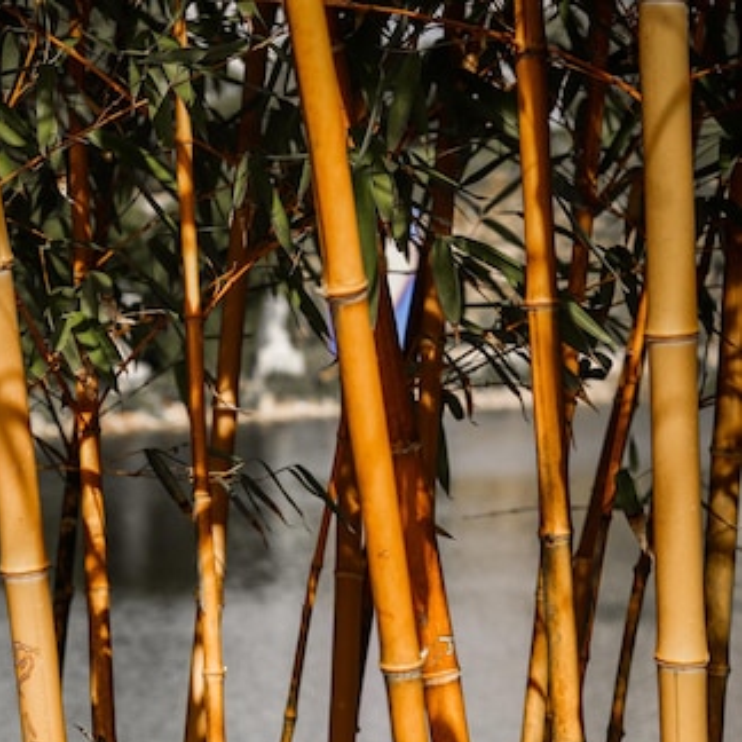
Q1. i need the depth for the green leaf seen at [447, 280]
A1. Roughly 8.1 feet

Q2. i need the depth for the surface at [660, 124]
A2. Roughly 6.8 feet

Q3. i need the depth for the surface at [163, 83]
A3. Roughly 8.4 feet

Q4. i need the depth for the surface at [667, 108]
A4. Roughly 6.8 feet

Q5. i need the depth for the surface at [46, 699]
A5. Roughly 7.2 feet

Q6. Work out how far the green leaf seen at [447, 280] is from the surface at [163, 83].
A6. Roughly 1.0 feet

